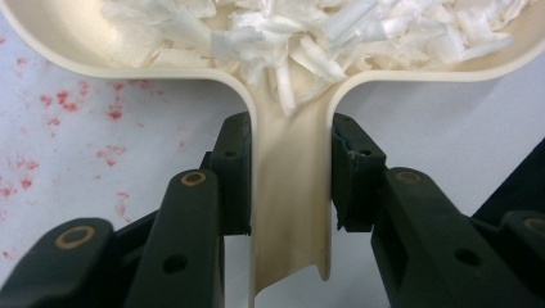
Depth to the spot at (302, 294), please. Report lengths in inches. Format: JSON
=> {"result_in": 5.5}
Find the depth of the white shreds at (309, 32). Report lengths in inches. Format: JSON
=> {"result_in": 3.3}
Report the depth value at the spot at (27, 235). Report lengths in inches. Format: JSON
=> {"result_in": 5.1}
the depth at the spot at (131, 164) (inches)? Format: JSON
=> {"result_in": 4.8}
